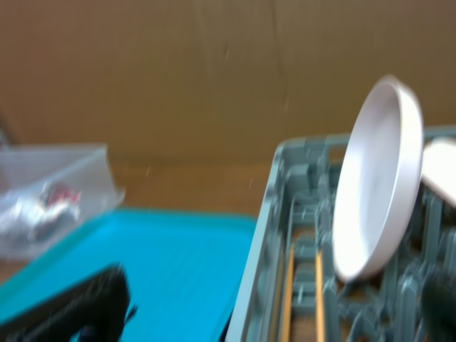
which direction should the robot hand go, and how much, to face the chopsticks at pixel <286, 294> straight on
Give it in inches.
0.4 inches right / 6.4 inches down.

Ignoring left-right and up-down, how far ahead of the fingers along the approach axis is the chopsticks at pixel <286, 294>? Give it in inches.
Approximately 5.9 inches.

